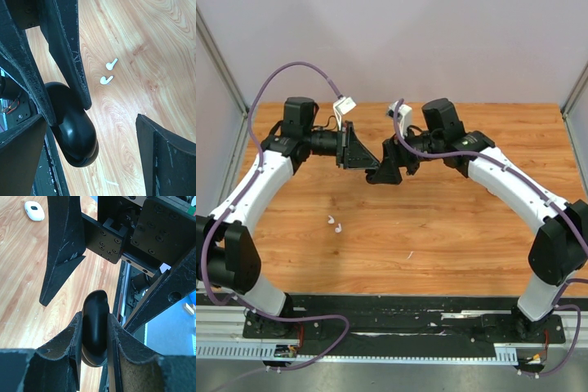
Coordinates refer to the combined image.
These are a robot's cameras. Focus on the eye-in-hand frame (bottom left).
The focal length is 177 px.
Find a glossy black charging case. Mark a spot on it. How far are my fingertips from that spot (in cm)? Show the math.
Where the fingertips would meet: pixel (95, 316), depth ~ 14.9 cm
Glossy black charging case: pixel (96, 318), depth ~ 14.3 cm
Forward = object depth - fingertip depth = 14.3 - 14.9 = -0.6 cm
Right of the fingertips ~ 0.0 cm
Down from the fingertips ~ 0.1 cm
Straight-line distance = sqrt(forward**2 + right**2 + down**2) = sqrt((-0.6)**2 + 0.0**2 + 0.1**2) = 0.6 cm
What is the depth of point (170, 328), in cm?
73.5
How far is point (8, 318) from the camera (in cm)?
35.5
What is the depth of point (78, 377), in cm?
10.6
